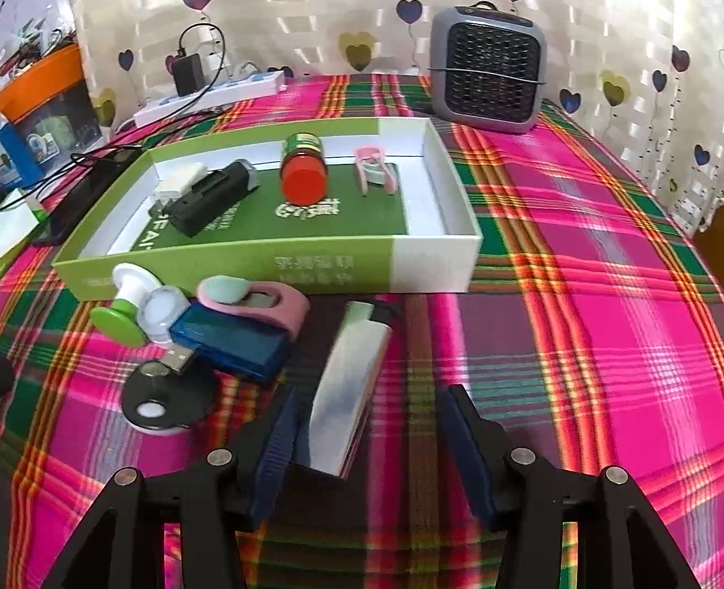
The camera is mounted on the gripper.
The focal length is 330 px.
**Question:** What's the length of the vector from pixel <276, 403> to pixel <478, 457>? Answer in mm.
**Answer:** 62 millimetres

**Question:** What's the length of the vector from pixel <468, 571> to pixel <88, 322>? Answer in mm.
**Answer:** 230 millimetres

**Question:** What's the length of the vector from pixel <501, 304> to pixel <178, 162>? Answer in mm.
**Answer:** 270 millimetres

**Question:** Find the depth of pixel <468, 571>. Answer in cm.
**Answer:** 7.9 centimetres

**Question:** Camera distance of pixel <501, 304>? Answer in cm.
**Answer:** 15.3 centimetres

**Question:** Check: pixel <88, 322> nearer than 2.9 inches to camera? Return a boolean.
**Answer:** False

